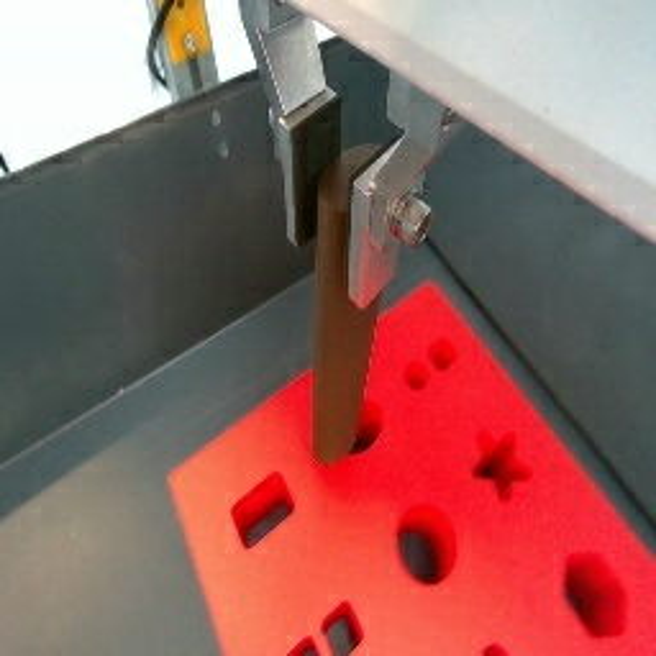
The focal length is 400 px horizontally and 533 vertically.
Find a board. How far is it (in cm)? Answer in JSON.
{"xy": [511, 552], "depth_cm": 23.6}
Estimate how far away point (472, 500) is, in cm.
25.0
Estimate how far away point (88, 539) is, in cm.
29.0
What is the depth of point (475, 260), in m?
0.38
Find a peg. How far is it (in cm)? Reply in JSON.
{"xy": [339, 336], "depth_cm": 17.7}
